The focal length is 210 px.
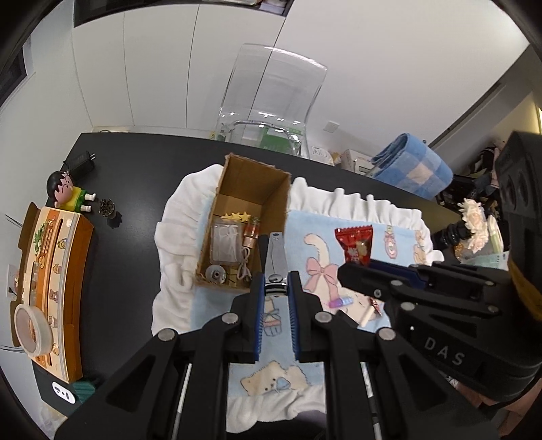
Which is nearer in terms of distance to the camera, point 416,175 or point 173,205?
point 173,205

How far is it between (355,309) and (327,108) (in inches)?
47.55

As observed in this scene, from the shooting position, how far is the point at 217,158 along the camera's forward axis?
1.563ft

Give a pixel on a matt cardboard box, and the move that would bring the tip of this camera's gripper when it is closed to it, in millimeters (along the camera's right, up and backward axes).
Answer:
(271, 189), offset (-8, 99, -251)

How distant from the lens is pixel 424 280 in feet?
0.359

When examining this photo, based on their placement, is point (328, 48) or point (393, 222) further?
point (328, 48)

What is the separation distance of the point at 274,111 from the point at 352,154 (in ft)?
2.240

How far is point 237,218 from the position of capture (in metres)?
0.402

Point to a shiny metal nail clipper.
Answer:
(275, 260)

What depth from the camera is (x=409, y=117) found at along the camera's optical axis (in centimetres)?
113.5

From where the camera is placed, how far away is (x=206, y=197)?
1.364 feet

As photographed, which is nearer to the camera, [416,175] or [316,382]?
[316,382]

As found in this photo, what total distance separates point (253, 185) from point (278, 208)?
0.076m

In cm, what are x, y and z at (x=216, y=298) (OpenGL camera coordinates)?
(-10.6, -13.4, -34.6)

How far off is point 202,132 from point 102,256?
127.0 cm

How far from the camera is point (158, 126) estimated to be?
1212mm

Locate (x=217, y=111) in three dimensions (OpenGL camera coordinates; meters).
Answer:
(-0.380, 0.733, -1.179)

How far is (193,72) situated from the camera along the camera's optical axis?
2.866ft

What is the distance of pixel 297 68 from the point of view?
2.895 feet
